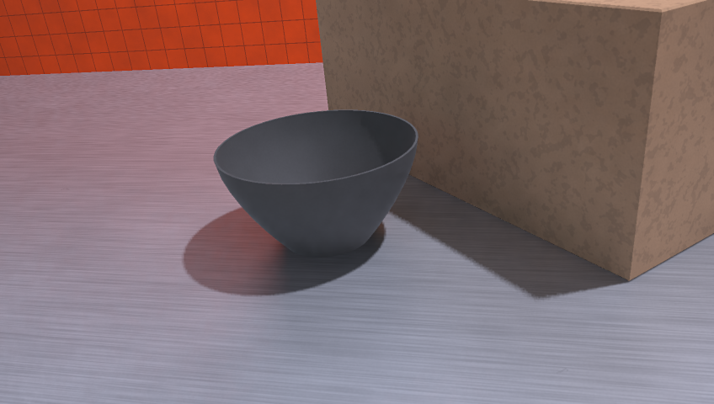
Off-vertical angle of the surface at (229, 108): 90 deg
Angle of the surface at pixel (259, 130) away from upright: 10 deg
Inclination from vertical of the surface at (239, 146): 13 deg
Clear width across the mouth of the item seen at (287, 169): 9.3 centimeters
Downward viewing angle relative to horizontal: 26 deg
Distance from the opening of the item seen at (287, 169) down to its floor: 4.7 centimeters
